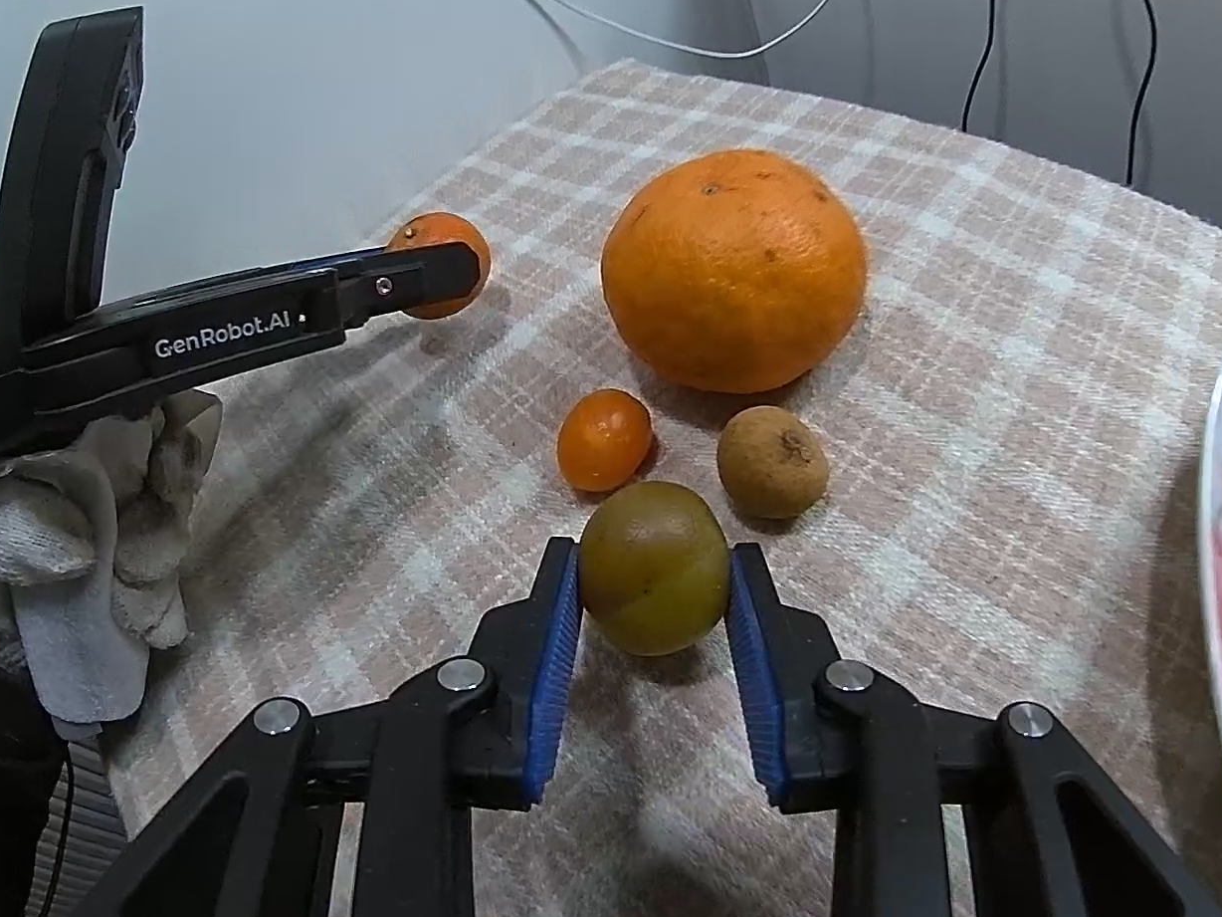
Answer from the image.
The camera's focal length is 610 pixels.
Operator: Is the brown fruit at <771, 462> less broad than 3.8 centimeters? (Y/N)
Robot: Y
Operator: Where the tiny orange at <603, 438> currently is, that's where the brown fruit at <771, 462> should go; what's the move in the camera's left/right, up/down and forward/back directions? Give it in centimetres.
Robot: 3.9 centimeters left; 0.4 centimeters up; 2.3 centimeters forward
